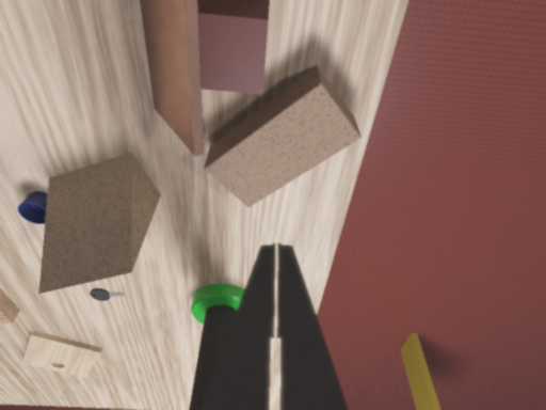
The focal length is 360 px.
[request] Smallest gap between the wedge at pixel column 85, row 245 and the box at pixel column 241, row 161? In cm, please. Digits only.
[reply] 8
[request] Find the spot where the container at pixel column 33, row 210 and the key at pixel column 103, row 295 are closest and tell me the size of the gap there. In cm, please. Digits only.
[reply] 15
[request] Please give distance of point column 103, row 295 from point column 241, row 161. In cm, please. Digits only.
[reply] 33
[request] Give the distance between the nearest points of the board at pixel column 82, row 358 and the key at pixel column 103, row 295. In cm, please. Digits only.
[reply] 15
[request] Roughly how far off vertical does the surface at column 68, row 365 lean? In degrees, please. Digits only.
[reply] 88
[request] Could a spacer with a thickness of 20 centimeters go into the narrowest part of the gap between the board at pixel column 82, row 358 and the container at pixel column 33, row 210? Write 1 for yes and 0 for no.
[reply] 1
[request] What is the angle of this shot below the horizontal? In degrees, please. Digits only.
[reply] 49
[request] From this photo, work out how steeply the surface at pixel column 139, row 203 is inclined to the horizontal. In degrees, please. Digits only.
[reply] 90
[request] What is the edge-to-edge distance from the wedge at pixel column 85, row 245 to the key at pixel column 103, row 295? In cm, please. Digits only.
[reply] 14
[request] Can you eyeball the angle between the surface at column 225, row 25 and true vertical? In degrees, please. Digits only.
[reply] 90
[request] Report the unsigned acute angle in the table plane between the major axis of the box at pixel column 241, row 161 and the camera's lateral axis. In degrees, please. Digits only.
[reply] 39
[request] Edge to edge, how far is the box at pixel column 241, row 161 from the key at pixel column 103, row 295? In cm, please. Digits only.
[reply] 27
